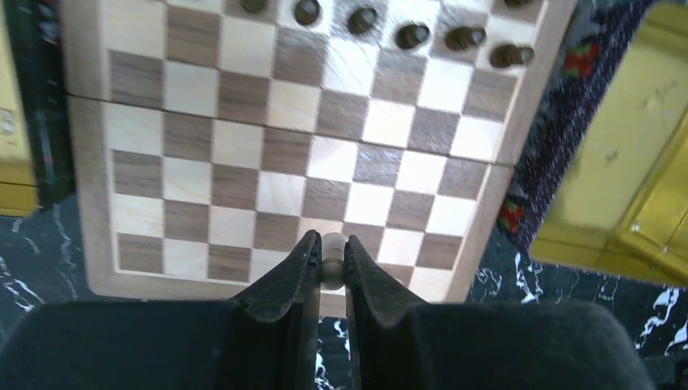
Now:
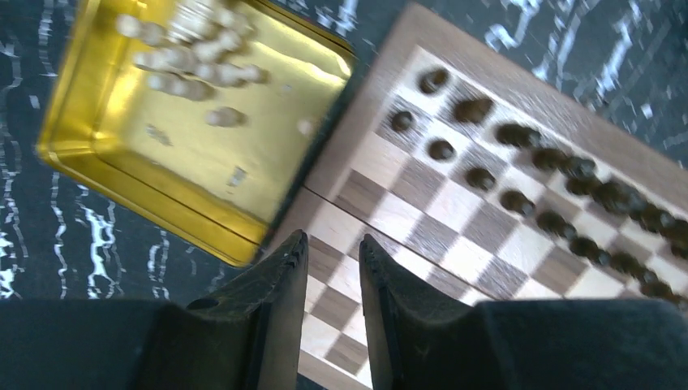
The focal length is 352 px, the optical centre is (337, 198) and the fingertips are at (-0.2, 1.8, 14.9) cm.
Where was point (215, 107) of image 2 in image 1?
out of view
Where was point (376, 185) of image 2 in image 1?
[147, 59]
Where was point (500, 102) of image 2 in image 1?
out of view
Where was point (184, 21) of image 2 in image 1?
out of view
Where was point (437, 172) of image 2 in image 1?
[206, 12]
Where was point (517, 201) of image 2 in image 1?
[314, 7]
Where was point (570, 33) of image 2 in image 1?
out of view
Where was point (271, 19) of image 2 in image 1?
out of view
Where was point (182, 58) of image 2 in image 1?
out of view
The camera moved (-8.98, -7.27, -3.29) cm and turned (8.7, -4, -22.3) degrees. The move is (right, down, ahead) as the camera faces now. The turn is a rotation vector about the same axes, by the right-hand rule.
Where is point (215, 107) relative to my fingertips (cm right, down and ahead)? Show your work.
Match in image 1: out of view, so can't triangulate
Depth by eye ≈ 27.0 cm
Right of the camera = (x − centre x) × depth / focal length = (215 − 337) × 27.0 / 352 = -9.4 cm
Down from the camera = (y − centre y) × depth / focal length = (107 − 198) × 27.0 / 352 = -7.0 cm
From the fingertips = (right, down, depth) − fingertips = (-9.4, -7.0, 27.0) − (-0.2, 1.8, 14.9) = (-9.2, -8.8, 12.1) cm
Between the fingers? no
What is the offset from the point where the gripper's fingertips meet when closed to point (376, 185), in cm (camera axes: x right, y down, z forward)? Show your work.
Match in image 1: (147, 59)
Lens distortion: small
With the camera's turn undone = (147, 59) rotated by (-8.7, 4, 22.3) degrees = (238, 69)
Parallax in x = 238 − 376 = -138 px
Pixels from centre = 238 − 337 = -99 px
Depth = (focal length × move right − pixels from centre × move ahead) / parallax = (352 × (-8.98) − (-99) × (-3.29)) / (-138) = (-3160.96 − 325.71) / (-138) = -3486.67 / (-138) = 25.3 cm
Right of the camera = (x − centre x) × depth / focal length = (376 − 337) × 25.3 / 352 = 2.8 cm
Down from the camera = (y − centre y) × depth / focal length = (185 − 198) × 25.3 / 352 = -0.9 cm
From the fingertips = (right, down, depth) − fingertips = (2.8, -0.9, 25.3) − (-0.2, 1.8, 14.9) = (3.0, -2.7, 10.4) cm
Between the fingers? no
